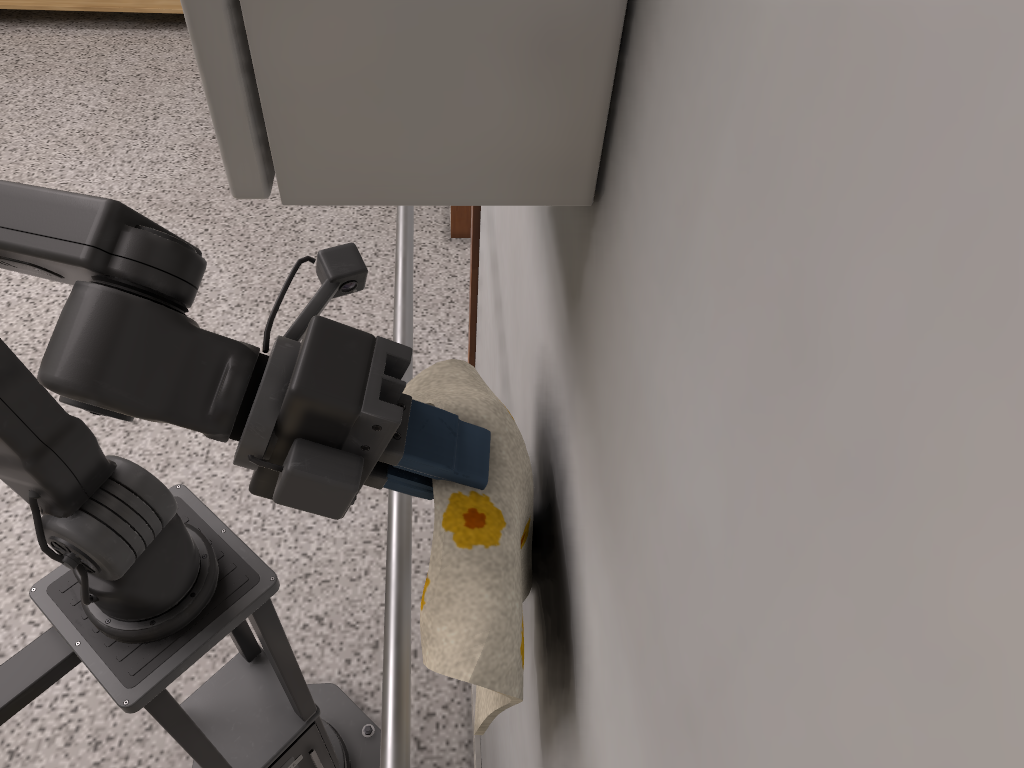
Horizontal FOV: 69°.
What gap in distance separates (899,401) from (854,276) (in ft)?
0.078

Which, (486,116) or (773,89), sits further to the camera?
(486,116)

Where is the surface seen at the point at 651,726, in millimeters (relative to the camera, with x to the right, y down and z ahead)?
(47, 116, 255)

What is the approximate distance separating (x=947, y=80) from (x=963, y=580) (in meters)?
0.068

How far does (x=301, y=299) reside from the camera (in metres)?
2.411

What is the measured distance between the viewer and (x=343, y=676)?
1.653 meters

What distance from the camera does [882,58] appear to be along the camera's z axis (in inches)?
4.59

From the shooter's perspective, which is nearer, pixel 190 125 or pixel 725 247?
pixel 725 247

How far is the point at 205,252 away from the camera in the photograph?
2.530 metres

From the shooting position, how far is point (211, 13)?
25.1 cm

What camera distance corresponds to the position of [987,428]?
96mm

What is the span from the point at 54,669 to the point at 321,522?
112.1 centimetres

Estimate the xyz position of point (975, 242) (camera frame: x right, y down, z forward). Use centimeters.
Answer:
(6.0, -1.8, 9.7)

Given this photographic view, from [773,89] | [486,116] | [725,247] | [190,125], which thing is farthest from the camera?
[190,125]

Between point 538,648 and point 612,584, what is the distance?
27.1 centimetres

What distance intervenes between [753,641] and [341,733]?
156.5cm

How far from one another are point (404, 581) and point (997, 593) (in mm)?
457

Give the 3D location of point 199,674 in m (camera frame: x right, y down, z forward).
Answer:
(-0.680, 0.632, 1.637)

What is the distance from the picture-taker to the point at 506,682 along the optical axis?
38.3cm

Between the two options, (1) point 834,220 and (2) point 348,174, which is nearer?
(1) point 834,220

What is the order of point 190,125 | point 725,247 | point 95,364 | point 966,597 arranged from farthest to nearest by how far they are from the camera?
point 190,125
point 95,364
point 725,247
point 966,597

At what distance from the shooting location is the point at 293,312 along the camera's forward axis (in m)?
2.371

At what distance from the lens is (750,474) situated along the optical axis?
0.556 ft
